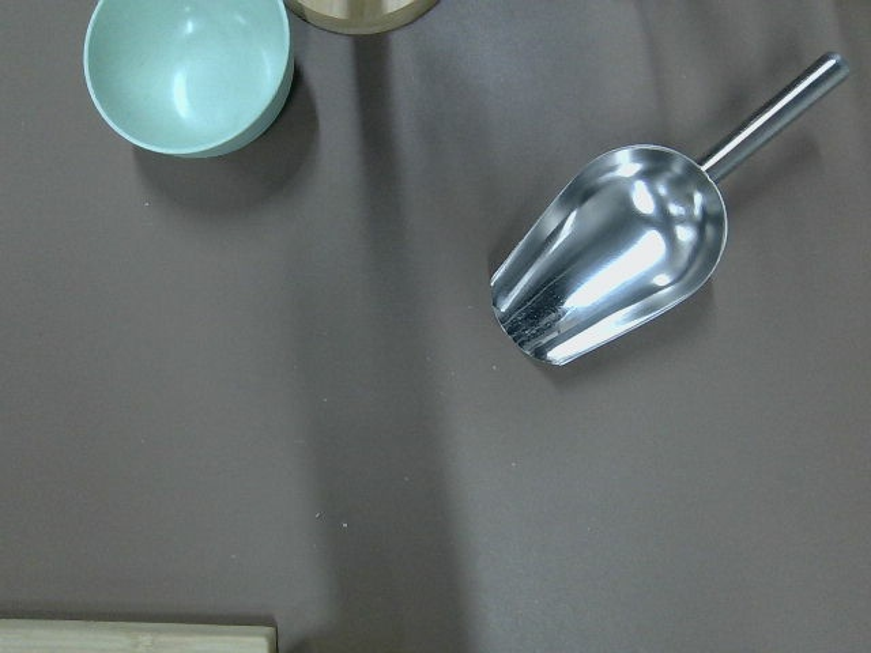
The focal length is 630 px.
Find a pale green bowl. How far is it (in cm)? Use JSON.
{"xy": [188, 78], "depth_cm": 44.3}
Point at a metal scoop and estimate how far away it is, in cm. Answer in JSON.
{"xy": [630, 238], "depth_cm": 38.5}
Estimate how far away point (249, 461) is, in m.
0.430
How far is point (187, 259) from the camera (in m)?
0.443
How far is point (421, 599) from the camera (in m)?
0.413
